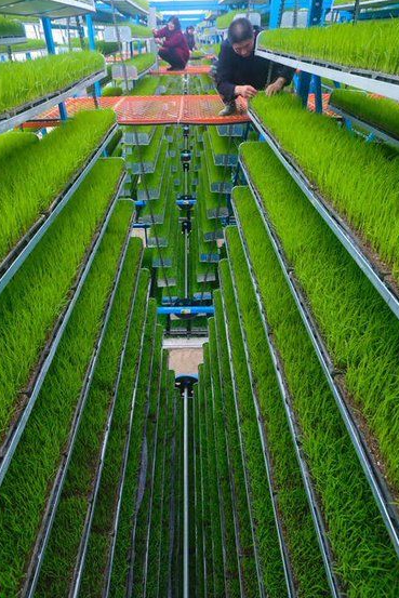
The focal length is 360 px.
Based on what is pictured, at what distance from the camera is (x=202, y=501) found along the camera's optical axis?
224 cm

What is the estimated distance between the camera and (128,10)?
7.40m

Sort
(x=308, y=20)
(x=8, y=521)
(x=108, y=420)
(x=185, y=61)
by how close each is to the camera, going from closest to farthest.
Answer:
(x=8, y=521) < (x=108, y=420) < (x=308, y=20) < (x=185, y=61)

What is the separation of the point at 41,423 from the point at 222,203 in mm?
2871

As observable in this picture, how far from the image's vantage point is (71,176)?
169 cm

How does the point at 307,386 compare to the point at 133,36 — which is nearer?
the point at 307,386

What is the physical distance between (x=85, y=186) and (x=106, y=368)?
127cm

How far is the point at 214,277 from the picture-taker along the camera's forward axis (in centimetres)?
376

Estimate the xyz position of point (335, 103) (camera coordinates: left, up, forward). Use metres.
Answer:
(-0.89, 1.28, 2.39)

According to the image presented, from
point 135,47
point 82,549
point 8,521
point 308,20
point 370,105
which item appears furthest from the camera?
point 135,47

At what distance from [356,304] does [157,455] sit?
5.40 ft

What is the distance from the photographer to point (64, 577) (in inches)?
41.4

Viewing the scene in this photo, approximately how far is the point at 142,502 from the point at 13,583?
3.80ft

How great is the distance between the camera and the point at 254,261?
2.00 metres

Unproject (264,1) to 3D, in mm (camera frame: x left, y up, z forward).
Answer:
(-1177, 5433, 6585)

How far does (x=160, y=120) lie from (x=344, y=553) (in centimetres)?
277

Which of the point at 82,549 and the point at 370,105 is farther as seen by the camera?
the point at 370,105

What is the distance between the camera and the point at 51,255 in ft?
5.17

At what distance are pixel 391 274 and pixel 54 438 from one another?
1.06 metres

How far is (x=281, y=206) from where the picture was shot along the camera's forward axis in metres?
1.82

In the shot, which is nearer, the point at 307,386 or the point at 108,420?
the point at 307,386

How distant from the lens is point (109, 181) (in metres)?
2.43

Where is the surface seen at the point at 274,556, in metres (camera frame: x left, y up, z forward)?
(-0.26, -0.92, 1.33)
